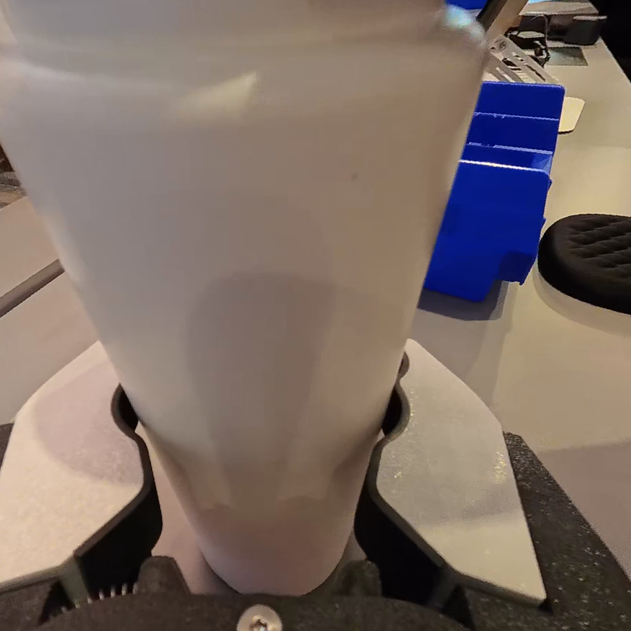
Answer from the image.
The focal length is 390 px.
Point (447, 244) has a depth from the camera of 12 inches.
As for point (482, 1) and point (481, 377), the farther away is point (482, 1).
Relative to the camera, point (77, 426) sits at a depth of 3 inches.
